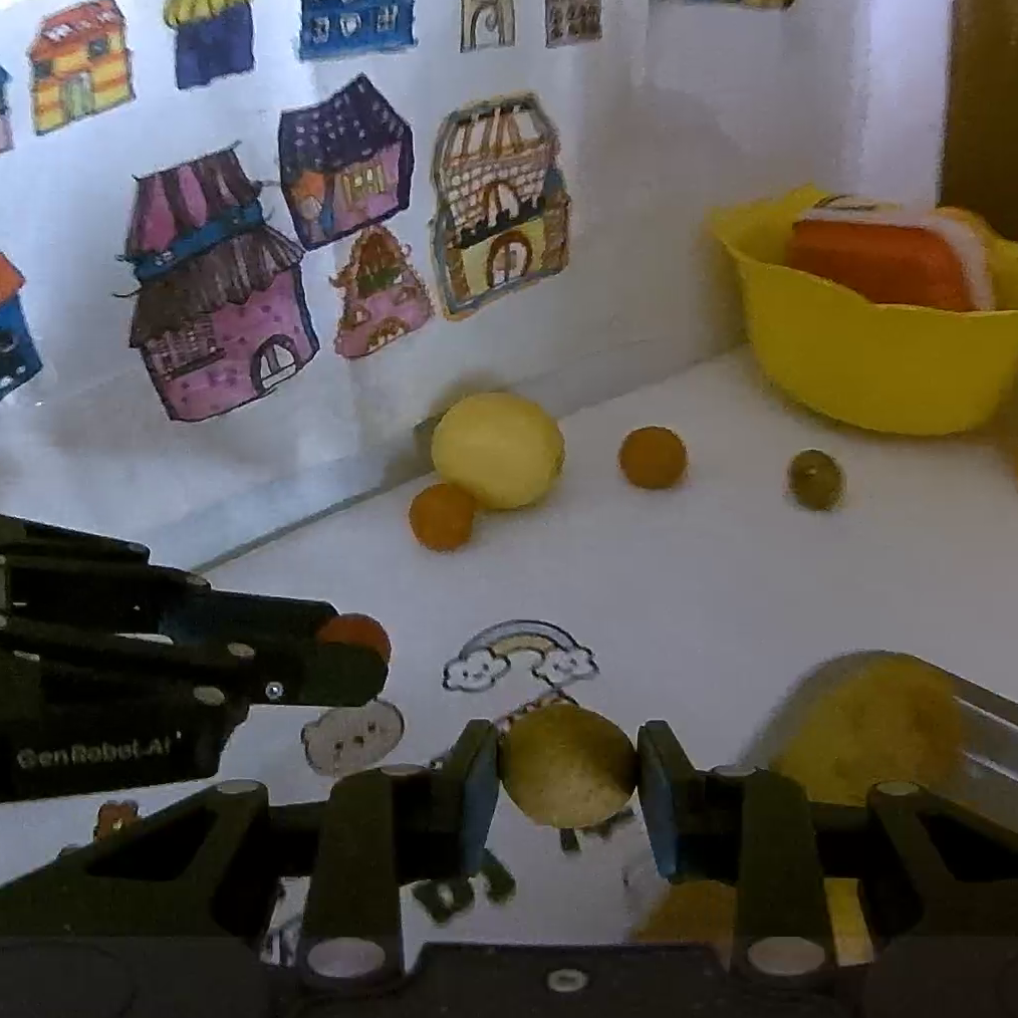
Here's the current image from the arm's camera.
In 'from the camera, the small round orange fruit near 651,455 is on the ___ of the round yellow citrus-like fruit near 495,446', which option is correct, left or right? right
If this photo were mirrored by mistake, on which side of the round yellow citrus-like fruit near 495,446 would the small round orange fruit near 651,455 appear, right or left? left
